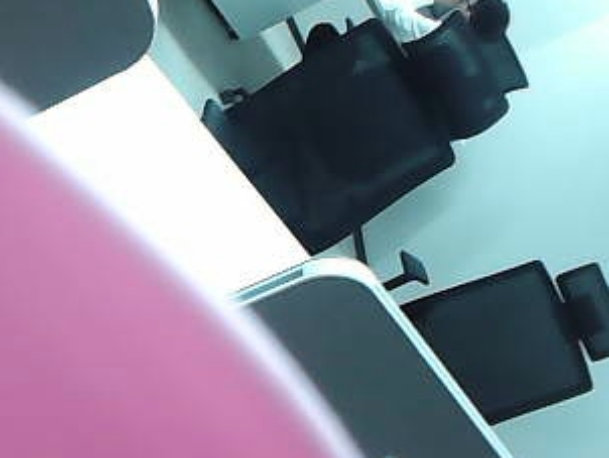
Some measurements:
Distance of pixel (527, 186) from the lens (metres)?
4.342 m.
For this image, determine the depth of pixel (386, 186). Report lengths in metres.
2.470 m.
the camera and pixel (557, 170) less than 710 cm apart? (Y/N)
Y.
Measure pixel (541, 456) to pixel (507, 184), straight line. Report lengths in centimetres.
135.9 cm.
